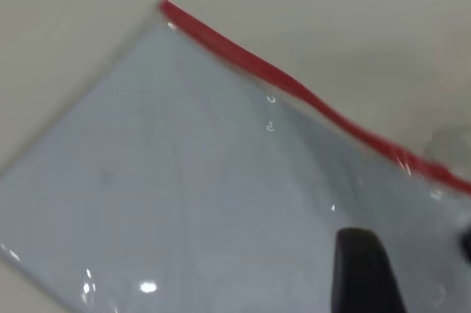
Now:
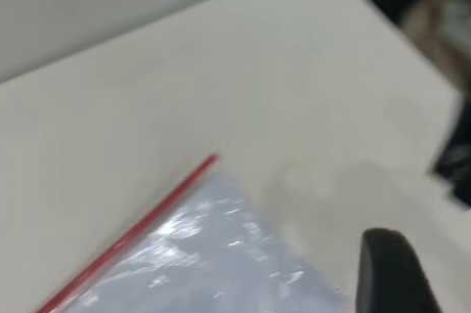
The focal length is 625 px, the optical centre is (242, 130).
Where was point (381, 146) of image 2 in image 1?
out of view
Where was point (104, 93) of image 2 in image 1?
out of view
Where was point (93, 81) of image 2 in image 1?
out of view
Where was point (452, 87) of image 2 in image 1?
out of view
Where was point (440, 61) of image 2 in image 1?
out of view
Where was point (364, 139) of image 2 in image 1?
out of view
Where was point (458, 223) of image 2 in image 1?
out of view
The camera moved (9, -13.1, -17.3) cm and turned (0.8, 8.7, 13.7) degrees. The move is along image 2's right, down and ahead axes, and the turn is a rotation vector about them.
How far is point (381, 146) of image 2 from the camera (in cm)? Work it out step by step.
Same point in image 1: out of view, so can't triangulate
Depth by eye ≈ 87.3 cm
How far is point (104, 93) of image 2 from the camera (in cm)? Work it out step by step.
Same point in image 1: out of view, so can't triangulate
Depth by eye ≈ 77.3 cm
